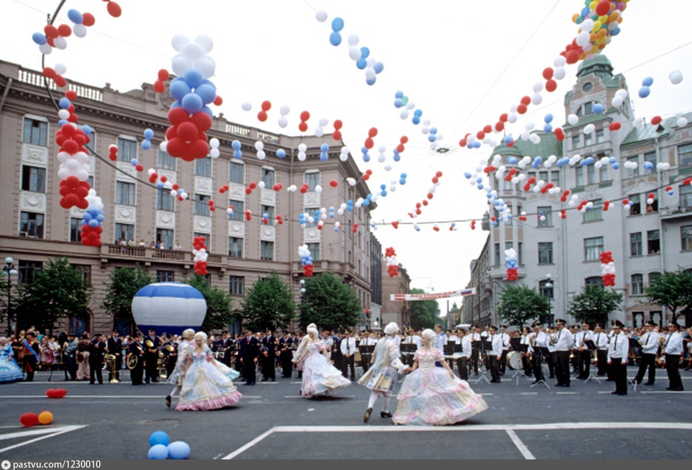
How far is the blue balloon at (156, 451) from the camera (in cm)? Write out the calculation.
Edge pixels: (147, 451), (168, 451)
True span ≈ 27.3 cm
Span in the image = 168 − 147 = 21 px
Focal length ≈ 600 px
Depth = focal length × true span / span in the image = 600 × 27.3 / 21 = 780.0 cm
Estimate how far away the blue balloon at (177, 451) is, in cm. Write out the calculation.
Edge pixels: (167, 450), (190, 450)
True span ≈ 30.7 cm
Span in the image = 190 − 167 = 23 px
Depth = focal length × true span / span in the image = 600 × 30.7 / 23 = 800.9 cm
